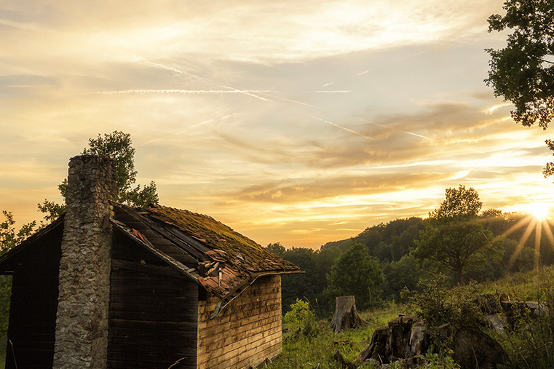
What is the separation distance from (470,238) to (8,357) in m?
37.4

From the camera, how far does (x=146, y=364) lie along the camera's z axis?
605 inches

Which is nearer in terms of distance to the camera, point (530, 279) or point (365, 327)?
point (530, 279)

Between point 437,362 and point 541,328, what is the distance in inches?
63.2

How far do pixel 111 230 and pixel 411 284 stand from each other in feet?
225

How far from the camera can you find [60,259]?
16136mm

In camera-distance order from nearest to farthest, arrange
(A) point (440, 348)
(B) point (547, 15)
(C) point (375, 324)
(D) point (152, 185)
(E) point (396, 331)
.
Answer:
(A) point (440, 348) → (E) point (396, 331) → (B) point (547, 15) → (C) point (375, 324) → (D) point (152, 185)

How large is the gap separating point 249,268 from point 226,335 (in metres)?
2.59

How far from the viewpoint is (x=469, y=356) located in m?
7.12

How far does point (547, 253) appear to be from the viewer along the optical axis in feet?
241

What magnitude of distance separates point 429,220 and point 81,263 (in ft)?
123

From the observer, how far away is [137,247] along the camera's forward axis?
15649 mm

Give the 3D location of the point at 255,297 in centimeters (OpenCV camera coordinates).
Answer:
(-88, 444, 1983)

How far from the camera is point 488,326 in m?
8.71

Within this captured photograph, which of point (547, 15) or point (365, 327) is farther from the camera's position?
point (365, 327)

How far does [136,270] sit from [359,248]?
4361 centimetres

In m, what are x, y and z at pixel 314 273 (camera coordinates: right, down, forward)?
(6.43, 14.52, 82.28)

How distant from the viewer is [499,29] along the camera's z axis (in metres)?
16.8

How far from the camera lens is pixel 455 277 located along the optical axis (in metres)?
49.9

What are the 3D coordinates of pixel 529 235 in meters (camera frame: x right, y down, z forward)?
(38.06, 7.00, 70.17)

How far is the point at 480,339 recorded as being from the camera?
23.7 ft

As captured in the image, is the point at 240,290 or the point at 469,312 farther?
the point at 240,290

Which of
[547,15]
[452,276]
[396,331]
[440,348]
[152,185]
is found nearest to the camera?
[440,348]
